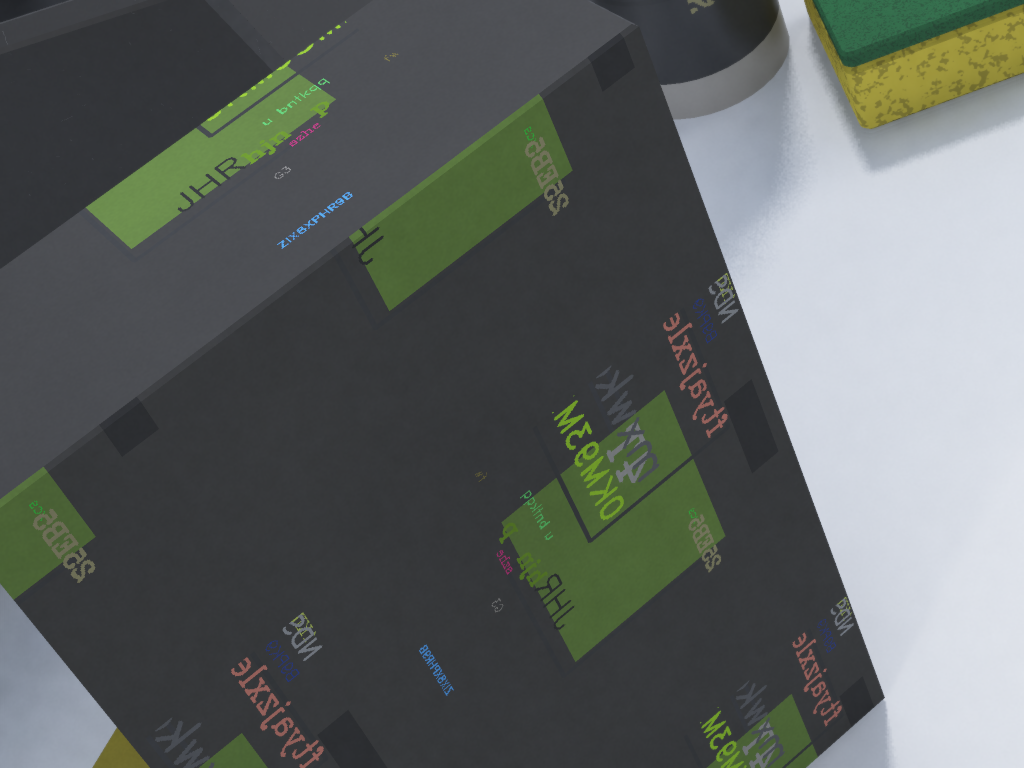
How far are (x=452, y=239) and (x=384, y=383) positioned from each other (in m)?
0.03

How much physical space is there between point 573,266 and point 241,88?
16.5cm

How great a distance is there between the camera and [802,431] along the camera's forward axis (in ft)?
1.88

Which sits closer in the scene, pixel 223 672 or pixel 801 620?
pixel 223 672

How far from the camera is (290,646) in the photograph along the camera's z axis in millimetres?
383

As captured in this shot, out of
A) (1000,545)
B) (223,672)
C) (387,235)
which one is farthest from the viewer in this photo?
(1000,545)

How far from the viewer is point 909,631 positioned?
515 mm

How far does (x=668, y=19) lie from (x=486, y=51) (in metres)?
0.29

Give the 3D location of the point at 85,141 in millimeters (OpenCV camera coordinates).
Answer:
(-108, -62, 528)

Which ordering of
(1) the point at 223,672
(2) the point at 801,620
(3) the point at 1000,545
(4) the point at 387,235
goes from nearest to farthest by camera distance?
1. (4) the point at 387,235
2. (1) the point at 223,672
3. (2) the point at 801,620
4. (3) the point at 1000,545

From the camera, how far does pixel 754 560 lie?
451 mm

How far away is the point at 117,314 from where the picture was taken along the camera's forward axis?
0.36m

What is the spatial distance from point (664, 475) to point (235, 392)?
0.11m

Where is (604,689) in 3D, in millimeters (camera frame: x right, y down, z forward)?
(20, 65, 441)

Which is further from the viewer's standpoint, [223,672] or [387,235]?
[223,672]

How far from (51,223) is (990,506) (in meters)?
0.26

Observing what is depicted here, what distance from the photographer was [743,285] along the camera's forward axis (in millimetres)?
621

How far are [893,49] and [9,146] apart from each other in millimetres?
267

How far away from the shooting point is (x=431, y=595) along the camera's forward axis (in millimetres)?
398

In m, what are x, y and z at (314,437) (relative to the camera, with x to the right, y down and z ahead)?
(-0.035, 0.009, 0.364)

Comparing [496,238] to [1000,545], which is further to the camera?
[1000,545]

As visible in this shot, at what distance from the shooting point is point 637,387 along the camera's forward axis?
0.41 metres

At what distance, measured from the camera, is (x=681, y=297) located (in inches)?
15.80
